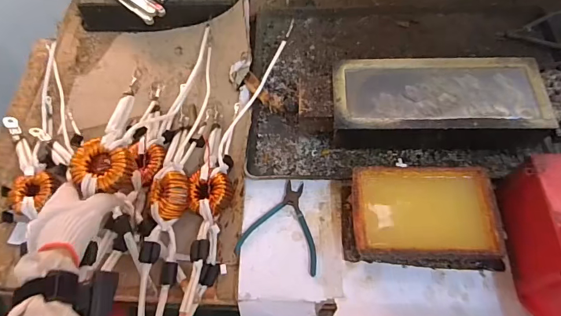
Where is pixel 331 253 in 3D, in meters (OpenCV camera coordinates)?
(0.079, 0.146, 0.585)

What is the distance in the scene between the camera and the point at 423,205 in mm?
543

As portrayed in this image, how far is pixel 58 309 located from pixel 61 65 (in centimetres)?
61.2

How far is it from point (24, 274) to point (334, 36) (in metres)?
0.65

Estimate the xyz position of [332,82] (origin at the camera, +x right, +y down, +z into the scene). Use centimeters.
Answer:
(8.8, -12.7, 63.0)

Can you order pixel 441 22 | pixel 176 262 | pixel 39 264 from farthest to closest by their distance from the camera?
1. pixel 441 22
2. pixel 176 262
3. pixel 39 264

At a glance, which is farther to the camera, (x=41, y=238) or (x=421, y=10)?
(x=421, y=10)

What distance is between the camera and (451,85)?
607 millimetres

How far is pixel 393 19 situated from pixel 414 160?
338mm

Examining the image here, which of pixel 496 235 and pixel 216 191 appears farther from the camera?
pixel 216 191

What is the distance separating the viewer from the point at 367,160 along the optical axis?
646 millimetres

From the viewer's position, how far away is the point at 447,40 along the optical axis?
74.3 centimetres

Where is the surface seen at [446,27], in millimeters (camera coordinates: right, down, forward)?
(346, -272, 768)

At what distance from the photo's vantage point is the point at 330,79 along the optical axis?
25.30 inches

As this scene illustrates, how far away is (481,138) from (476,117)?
2.36 inches

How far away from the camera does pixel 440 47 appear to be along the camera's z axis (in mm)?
730

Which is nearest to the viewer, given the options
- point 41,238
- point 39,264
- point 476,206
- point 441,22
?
point 39,264

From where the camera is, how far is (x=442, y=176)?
55.6 cm

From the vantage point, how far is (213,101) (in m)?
0.76

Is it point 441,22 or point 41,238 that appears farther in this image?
point 441,22

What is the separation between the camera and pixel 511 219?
1.831 feet

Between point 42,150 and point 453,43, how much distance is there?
80.7 cm

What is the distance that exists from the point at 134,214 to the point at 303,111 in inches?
12.77
